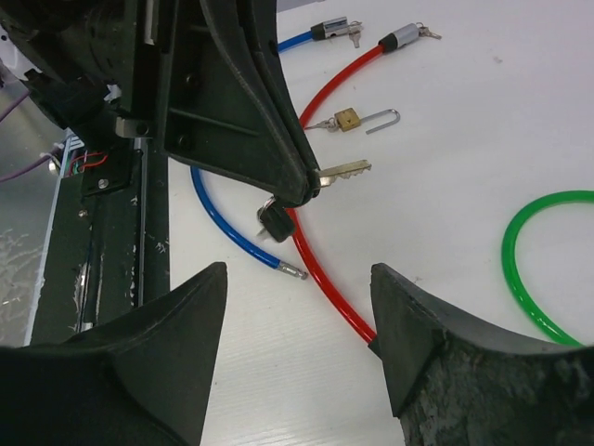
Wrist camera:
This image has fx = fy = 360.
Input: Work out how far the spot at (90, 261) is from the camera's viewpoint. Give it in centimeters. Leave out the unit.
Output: 45.1
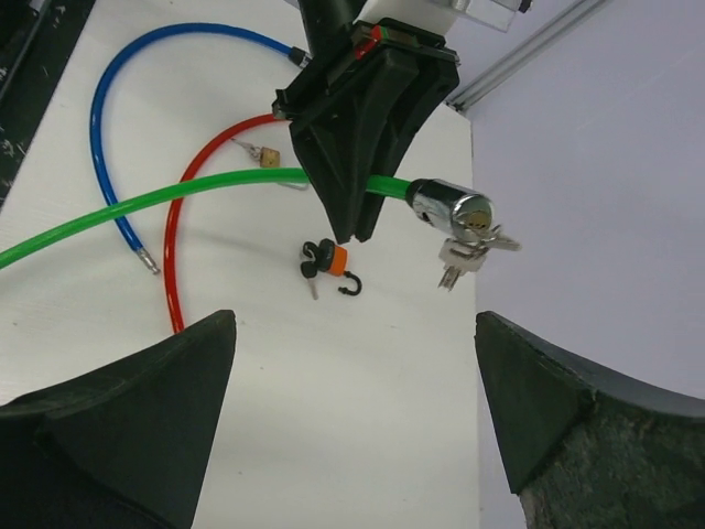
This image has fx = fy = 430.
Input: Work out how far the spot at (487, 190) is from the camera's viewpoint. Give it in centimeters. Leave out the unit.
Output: 86.2
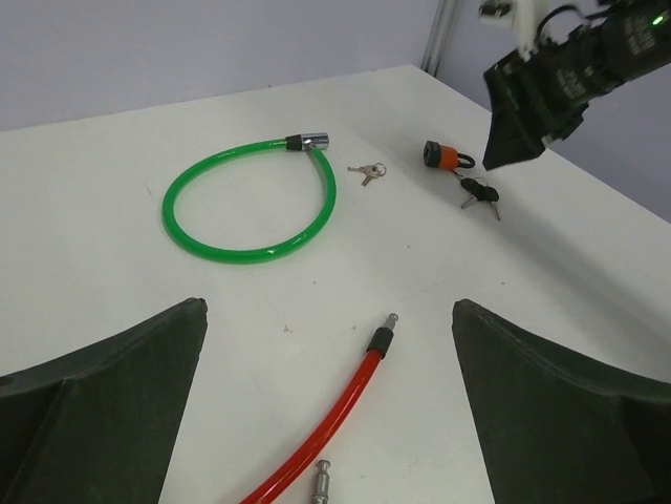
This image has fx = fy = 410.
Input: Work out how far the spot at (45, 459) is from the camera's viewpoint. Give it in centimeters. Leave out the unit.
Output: 6.8
